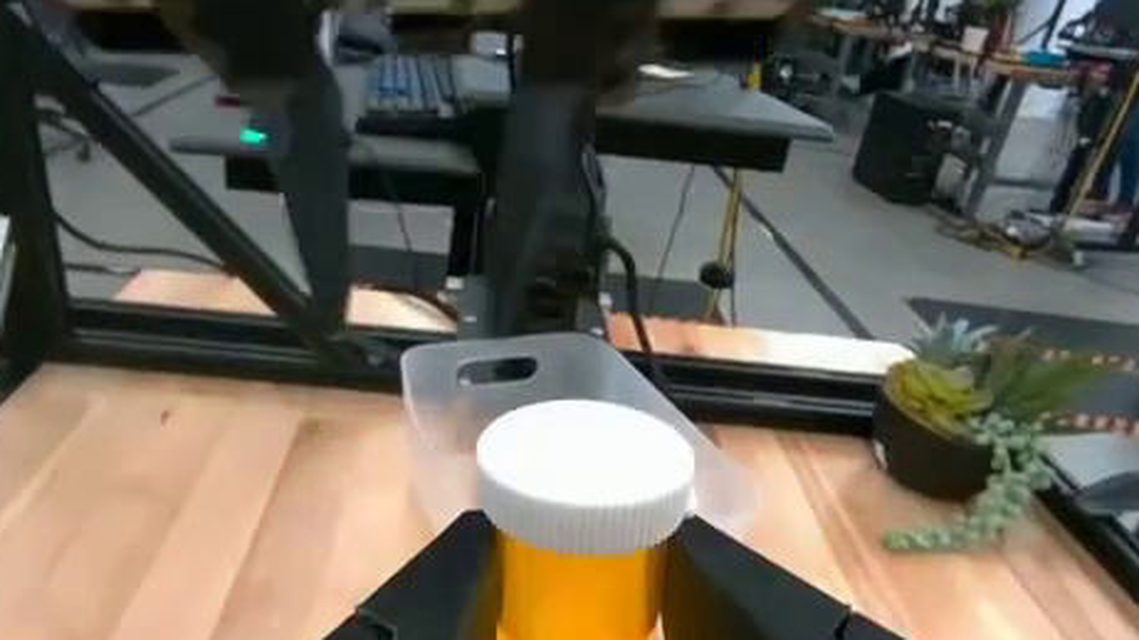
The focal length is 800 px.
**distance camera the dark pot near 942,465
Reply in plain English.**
I'd say 20.8 inches.

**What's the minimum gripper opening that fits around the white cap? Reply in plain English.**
Looks like 1.0 inches.

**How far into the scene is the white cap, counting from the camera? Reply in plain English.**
Approximately 3.8 inches.

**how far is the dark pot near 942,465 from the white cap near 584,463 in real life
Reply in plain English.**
Close to 20.3 inches.

